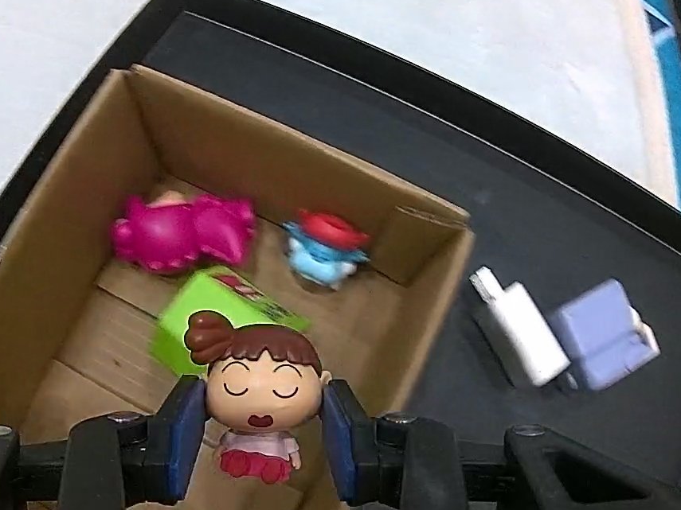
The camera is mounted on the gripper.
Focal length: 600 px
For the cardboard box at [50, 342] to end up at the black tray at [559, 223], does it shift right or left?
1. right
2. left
1
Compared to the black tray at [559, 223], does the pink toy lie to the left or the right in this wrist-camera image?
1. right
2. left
2
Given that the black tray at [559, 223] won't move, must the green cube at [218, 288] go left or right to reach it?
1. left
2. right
2
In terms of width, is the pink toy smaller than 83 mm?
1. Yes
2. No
1
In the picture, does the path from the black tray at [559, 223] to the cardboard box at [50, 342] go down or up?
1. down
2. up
1
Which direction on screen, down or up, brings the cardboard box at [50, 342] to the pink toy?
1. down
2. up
2
